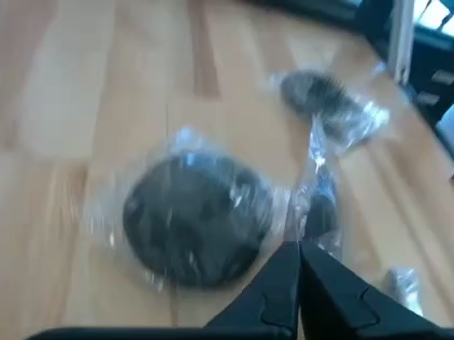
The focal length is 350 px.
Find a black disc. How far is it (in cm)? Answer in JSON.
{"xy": [197, 216], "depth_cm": 18.3}
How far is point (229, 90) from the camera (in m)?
0.292
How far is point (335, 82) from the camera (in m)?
0.343
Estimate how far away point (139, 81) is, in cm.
25.9
